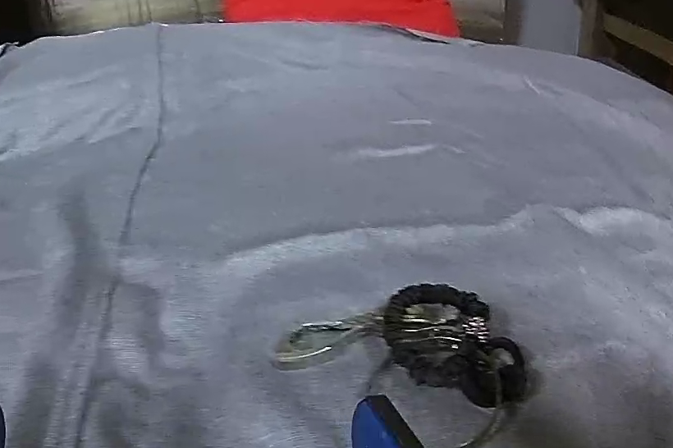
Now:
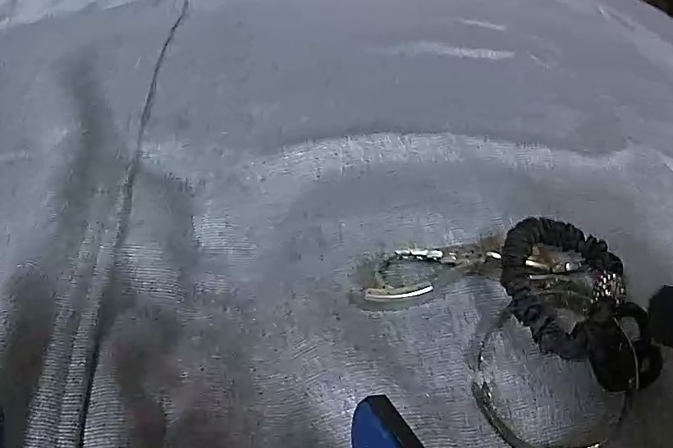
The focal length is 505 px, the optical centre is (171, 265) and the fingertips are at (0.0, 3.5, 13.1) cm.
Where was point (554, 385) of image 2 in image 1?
[430, 408]
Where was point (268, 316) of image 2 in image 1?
[214, 379]
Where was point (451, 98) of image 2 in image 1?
[371, 196]
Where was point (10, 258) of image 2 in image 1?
[25, 348]
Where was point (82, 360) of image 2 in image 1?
[77, 414]
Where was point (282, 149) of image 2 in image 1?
[231, 256]
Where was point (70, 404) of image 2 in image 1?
[67, 444]
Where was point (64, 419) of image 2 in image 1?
out of view
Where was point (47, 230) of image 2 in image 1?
[50, 327]
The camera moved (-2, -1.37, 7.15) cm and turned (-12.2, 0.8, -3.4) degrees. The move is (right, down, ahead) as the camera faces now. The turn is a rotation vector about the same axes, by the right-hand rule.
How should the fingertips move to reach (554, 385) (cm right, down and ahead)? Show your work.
Match in image 1: (430, 408)
Lens distortion: too large to triangulate
Depth by eye ~ 13.1 cm
Right of the camera ~ 13.0 cm
Down from the camera ~ 4.1 cm
From the fingertips = (right, down, depth) - fingertips = (13.0, 4.1, 13.1) - (0.0, 3.5, 13.1) = (13.0, 0.6, 0.0) cm
Is that point where the fingertips would close? no
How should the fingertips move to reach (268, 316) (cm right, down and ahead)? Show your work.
Match in image 1: (214, 379)
Lens distortion: small
Without the rotation = (214, 379) rotated by (12.2, -0.8, 3.4) degrees = (202, 272)
Shift in x = 202 - 268 = -66 px
Pixels from centre = 202 - 171 = 31 px
Depth = (focal length * move right - pixels from centre * move ahead) / shift = (505 * (-2) - 31 * 7.15) / (-66) = (-1010 - 221.65) / (-66) = -1231.65 / (-66) = 18.7 cm
Right of the camera = (x - centre x) * depth / focal length = (268 - 171) * 18.7 / 505 = 3.6 cm
Down from the camera = (y - centre y) * depth / focal length = (316 - 265) * 18.7 / 505 = 1.9 cm
From the fingertips = (right, down, depth) - fingertips = (3.6, 1.9, 18.7) - (0.0, 3.5, 13.1) = (3.6, -1.6, 5.6) cm
Is that point where the fingertips would close? no
